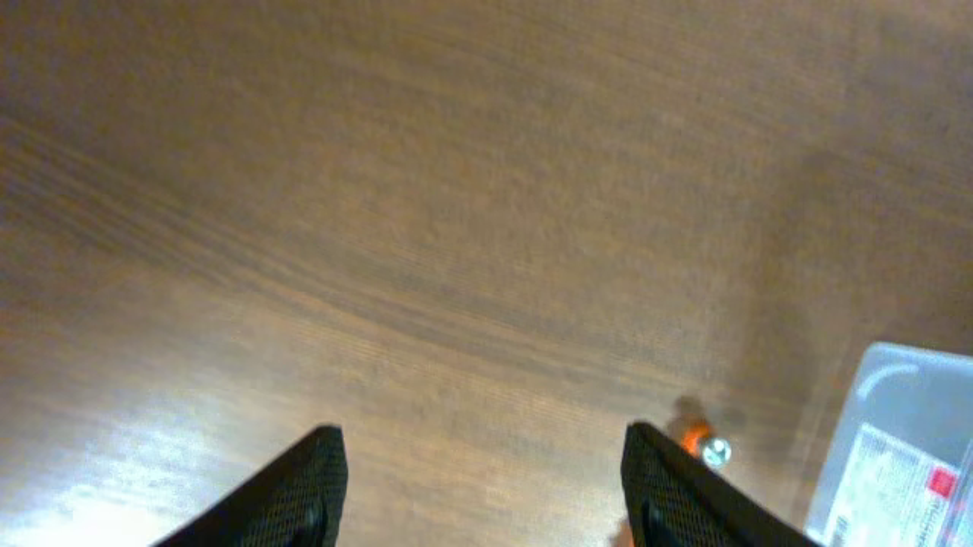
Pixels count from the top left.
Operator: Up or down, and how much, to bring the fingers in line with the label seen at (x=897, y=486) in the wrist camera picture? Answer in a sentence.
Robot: Jog 5.0 inches down.
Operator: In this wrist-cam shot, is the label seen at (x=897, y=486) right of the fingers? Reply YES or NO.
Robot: YES.
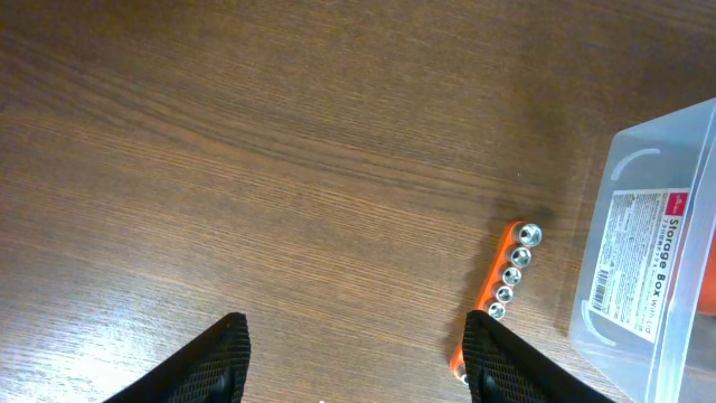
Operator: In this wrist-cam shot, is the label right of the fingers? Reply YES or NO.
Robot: YES.
